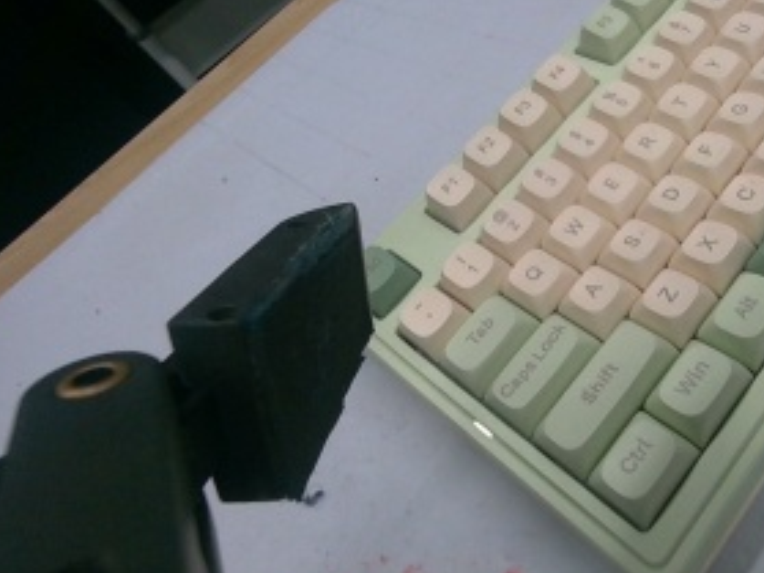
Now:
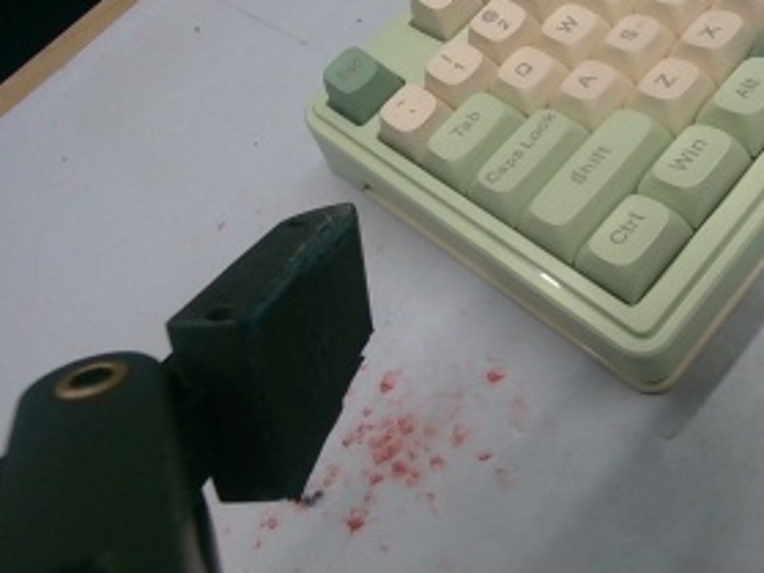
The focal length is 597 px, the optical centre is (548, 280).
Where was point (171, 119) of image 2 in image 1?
[199, 274]
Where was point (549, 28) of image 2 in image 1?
[556, 231]
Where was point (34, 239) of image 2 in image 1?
hidden
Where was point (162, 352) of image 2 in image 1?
hidden
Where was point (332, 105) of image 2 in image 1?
hidden
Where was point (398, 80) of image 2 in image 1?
[416, 273]
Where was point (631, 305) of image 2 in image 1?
[643, 532]
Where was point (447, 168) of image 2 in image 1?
[463, 376]
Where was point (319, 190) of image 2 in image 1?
hidden
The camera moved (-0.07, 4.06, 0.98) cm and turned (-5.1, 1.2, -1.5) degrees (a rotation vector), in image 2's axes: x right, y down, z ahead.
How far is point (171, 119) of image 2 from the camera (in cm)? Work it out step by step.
Match in image 1: (199, 274)
Lens distortion: small
With the camera's turn undone = (199, 274) rotated by (5.1, -1.2, 1.5) degrees = (181, 211)
Parallax in y = 211 - 119 = 92 px
Pixels from centre = 211 - 280 = -69 px
Depth = (focal length * move down - pixels from centre * move ahead) / parallax = (597 * 4.06 - (-69) * 0.98) / 92 = (2423.82 - (-67.62)) / 92 = 2491.44 / 92 = 27.1 cm
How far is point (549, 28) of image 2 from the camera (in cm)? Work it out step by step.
Match in image 1: (556, 231)
Lens distortion: small
With the camera's turn undone = (556, 231) rotated by (5.1, -1.2, 1.5) degrees = (546, 177)
Parallax in y = 177 - 28 = 149 px
Pixels from centre = 177 - 280 = -103 px
Depth = (focal length * move down - pixels from centre * move ahead) / parallax = (597 * 4.06 - (-103) * 0.98) / 149 = (2423.82 - (-100.94)) / 149 = 2524.76 / 149 = 16.9 cm
